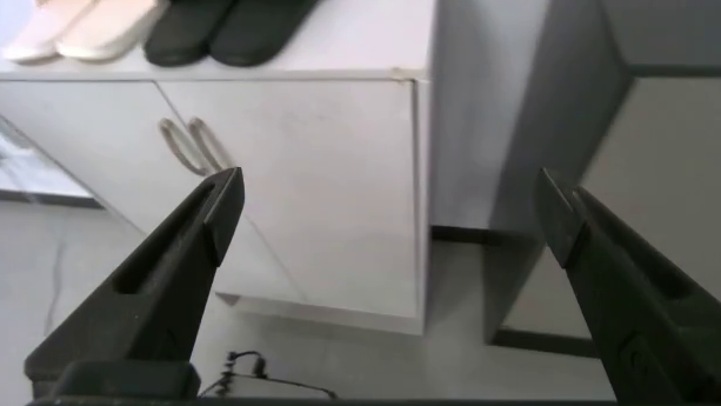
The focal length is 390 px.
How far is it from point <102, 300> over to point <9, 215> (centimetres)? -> 158.9cm
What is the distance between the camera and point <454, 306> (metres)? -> 1.024m
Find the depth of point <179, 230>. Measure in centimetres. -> 9.2cm
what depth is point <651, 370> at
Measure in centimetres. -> 7.1cm
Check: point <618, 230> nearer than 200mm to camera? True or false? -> true
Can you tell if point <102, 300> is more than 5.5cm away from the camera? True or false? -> true
